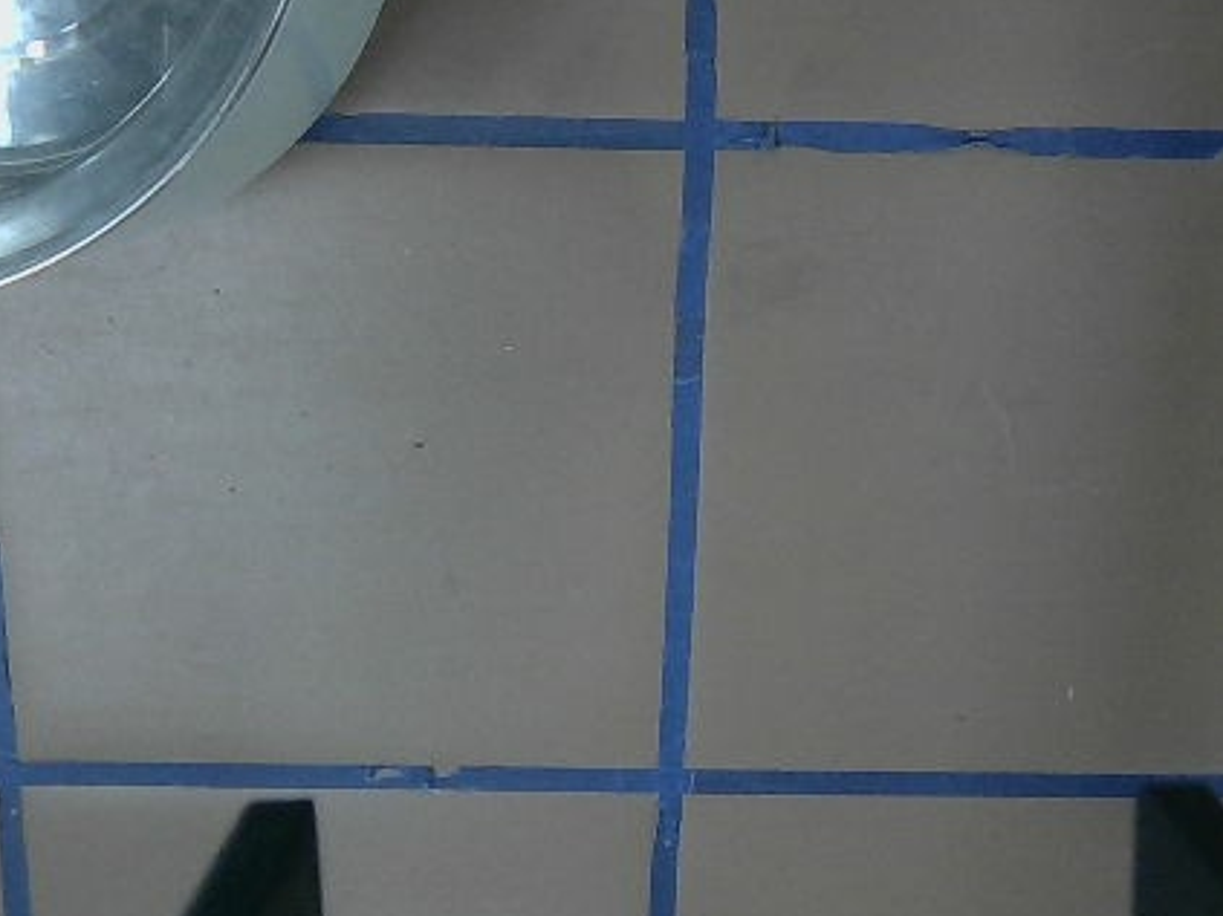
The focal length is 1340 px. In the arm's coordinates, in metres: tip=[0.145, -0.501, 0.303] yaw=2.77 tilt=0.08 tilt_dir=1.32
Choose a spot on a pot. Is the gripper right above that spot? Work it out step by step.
Pot: at (313, 44)
Going straight down, the gripper lands at: (648, 354)
Error right in the image ≈ -0.088 m
Error up in the image ≈ 0.102 m
Image right, in the arm's axes = (cos(yaw), sin(yaw)) = (cos(2.77), sin(2.77)) = (-0.932, 0.363)
Image up, in the arm's axes = (-sin(yaw), cos(yaw)) = (-0.363, -0.932)
Move = error right × image right + error up × image up = -0.088 × (-0.932, 0.363) + 0.102 × (-0.363, -0.932) = (0.045, -0.127) m
Goal = tip + move = (0.145, -0.501) + (0.045, -0.127) = (0.190, -0.628) m
Length of the move = √(0.045² + (-0.127)²) = 0.135 m
Lined up (within 0.02 m)? 0.135 ≥ 0.02, so no
